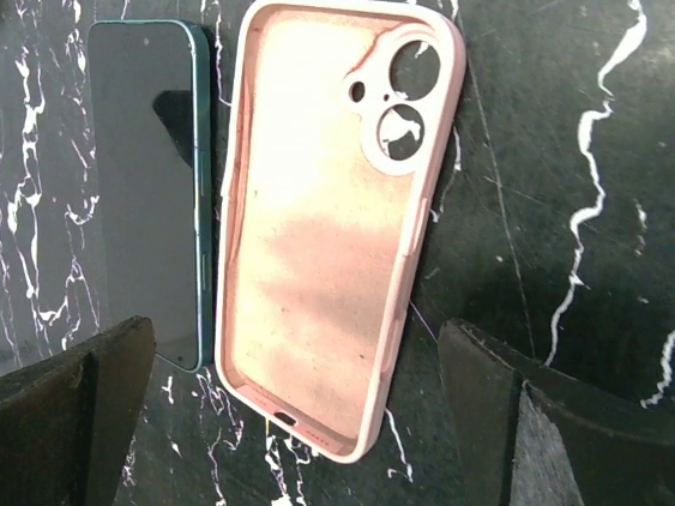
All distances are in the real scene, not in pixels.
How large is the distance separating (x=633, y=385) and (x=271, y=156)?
13.1 centimetres

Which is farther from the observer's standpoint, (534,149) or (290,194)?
(290,194)

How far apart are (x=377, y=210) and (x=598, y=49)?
72 millimetres

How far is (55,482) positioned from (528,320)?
4.81 inches

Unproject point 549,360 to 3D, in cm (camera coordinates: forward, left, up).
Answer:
(14.8, -6.0, -3.0)

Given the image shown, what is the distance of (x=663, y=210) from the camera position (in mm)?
125

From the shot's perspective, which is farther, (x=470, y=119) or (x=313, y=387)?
(x=313, y=387)

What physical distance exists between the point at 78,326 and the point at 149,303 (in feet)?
0.28

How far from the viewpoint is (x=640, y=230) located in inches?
5.07

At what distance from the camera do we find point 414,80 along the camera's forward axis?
0.15 metres

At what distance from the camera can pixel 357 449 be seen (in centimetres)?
18.4

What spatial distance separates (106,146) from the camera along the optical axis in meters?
0.24

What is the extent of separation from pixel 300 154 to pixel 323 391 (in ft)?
0.29

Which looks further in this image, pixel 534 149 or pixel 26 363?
pixel 26 363

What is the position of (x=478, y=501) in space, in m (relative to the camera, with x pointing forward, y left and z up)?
(0.115, -0.032, -0.056)

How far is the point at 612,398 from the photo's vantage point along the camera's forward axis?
8.6 centimetres

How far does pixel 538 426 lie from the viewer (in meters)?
0.08

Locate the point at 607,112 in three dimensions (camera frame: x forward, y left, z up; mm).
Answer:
(128, -65, 34)

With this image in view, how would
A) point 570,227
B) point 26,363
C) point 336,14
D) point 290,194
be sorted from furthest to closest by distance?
point 26,363
point 290,194
point 336,14
point 570,227

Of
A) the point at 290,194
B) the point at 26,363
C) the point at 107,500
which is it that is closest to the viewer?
the point at 107,500

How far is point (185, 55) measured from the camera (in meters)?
0.19

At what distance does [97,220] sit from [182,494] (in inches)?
6.03

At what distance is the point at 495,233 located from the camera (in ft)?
0.49
